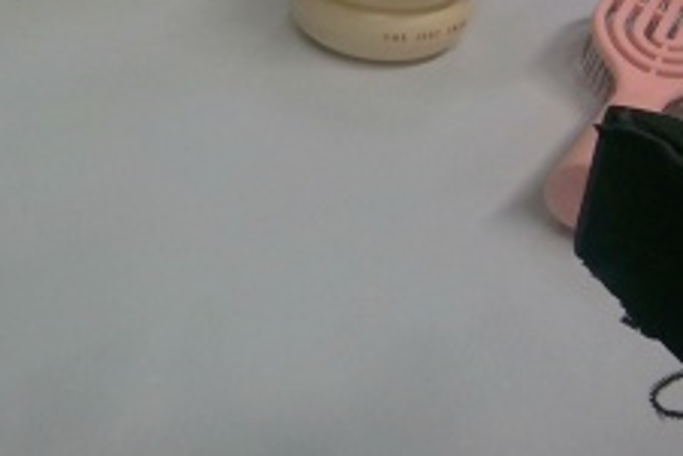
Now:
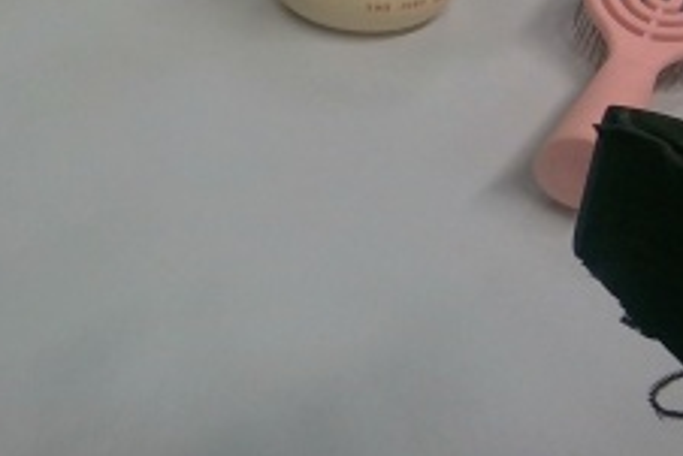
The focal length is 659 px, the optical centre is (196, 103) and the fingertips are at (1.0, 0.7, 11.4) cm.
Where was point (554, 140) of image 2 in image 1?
[563, 167]
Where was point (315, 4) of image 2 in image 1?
[334, 32]
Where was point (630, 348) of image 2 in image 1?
[631, 357]
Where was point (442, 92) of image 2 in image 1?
[455, 119]
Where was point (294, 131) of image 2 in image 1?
[313, 152]
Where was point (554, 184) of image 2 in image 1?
[563, 209]
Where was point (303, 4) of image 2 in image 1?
[322, 32]
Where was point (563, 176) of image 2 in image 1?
[571, 200]
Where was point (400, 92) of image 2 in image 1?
[414, 118]
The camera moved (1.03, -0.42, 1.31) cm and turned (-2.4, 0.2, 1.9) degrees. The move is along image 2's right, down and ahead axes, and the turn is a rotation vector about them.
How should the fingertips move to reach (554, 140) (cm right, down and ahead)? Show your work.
Same point in image 1: (563, 167)
Lens distortion: small
Without the rotation = (563, 167) rotated by (2.4, -0.2, -1.9) degrees = (560, 127)
Disparity in y = 127 − 140 = -13 px
Pixels from centre = 127 − 103 = 24 px
Depth = (focal length × move down − pixels from centre × move ahead) ÷ disparity = (659 × (-0.42) − 24 × 1.31) ÷ (-13) = (-276.78 − 31.44) ÷ (-13) = -308.22 ÷ (-13) = 23.7 cm
Right of the camera = (x − centre x) × depth ÷ focal length = (554 − 196) × 23.7 ÷ 659 = 12.9 cm
Down from the camera = (y − centre y) × depth ÷ focal length = (140 − 103) × 23.7 ÷ 659 = 1.3 cm
Offset = (right, down, depth) − fingertips = (12.9, 1.3, 23.7) − (1.0, 0.7, 11.4) = (11.9, 0.6, 12.3) cm
Between the fingers? no
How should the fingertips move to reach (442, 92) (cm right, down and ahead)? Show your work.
Same point in image 1: (455, 119)
Lens distortion: small, but the shift is too small to rely on once the turn is undone
Estimated depth ≈ 30.9 cm
Right of the camera = (x − centre x) × depth ÷ focal length = (442 − 196) × 30.9 ÷ 659 = 11.5 cm
Down from the camera = (y − centre y) × depth ÷ focal length = (92 − 103) × 30.9 ÷ 659 = -0.5 cm
Offset = (right, down, depth) − fingertips = (11.5, -0.5, 30.9) − (1.0, 0.7, 11.4) = (10.5, -1.2, 19.5) cm
Between the fingers? no
